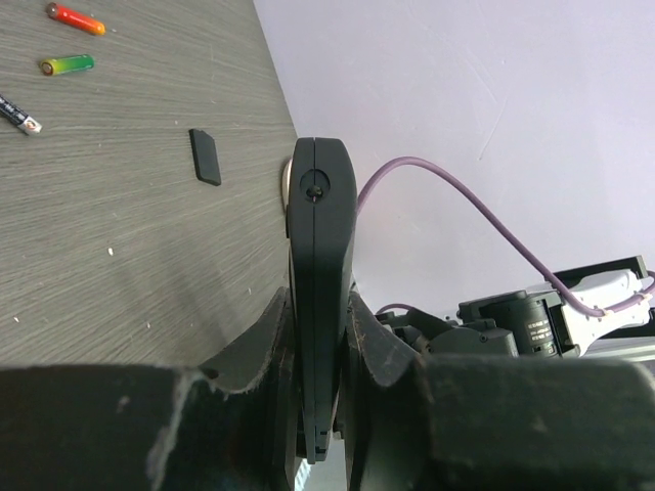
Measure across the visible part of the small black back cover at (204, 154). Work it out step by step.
Physical span ≈ 6.0 cm
Edges: (200, 130), (209, 183)
Span in pixels = √((209 − 200)² + (183 − 130)²) = 54 px
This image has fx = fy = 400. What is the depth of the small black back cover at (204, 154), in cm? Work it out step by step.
Distance = focal length × physical span ÷ span in pixels = 400 × 6.0 ÷ 54 = 44.4 cm
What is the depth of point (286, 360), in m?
0.083
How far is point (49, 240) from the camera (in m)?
0.246
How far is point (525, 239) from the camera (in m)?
0.755
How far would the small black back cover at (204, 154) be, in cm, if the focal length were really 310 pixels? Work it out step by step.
Distance = focal length × physical span ÷ span in pixels = 310 × 6.0 ÷ 54 = 34.4 cm
